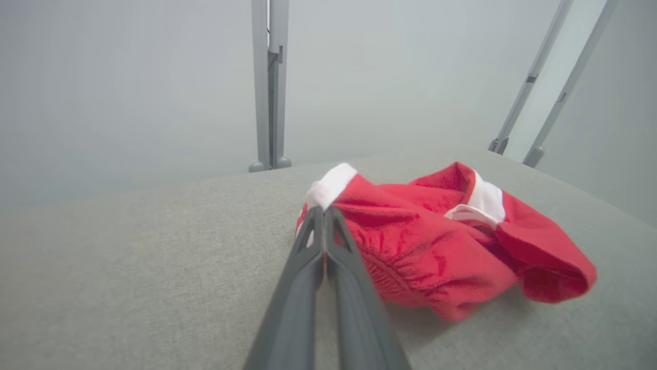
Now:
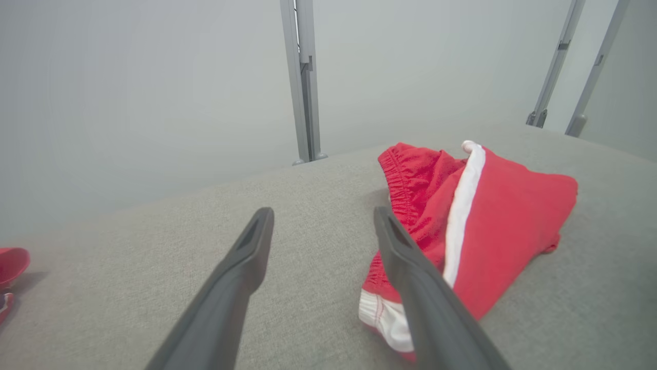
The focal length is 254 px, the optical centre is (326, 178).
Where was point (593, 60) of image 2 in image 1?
[557, 96]
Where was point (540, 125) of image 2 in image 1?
[500, 152]
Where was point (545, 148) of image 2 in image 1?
[522, 183]
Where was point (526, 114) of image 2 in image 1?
[490, 140]
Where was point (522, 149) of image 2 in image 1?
[501, 182]
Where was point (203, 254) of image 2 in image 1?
[82, 309]
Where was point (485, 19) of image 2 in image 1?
[465, 40]
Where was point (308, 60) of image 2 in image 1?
[278, 51]
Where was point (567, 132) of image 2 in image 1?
[525, 162]
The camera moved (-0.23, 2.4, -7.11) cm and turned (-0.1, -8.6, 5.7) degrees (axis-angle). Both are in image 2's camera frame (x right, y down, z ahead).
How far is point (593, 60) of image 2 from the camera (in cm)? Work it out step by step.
Same point in image 1: (557, 96)
Lens distortion: too large to triangulate
Depth ~ 81.4 cm
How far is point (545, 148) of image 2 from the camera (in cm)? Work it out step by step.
Same point in image 1: (522, 183)
Lens distortion: too large to triangulate
Depth ~ 41.9 cm
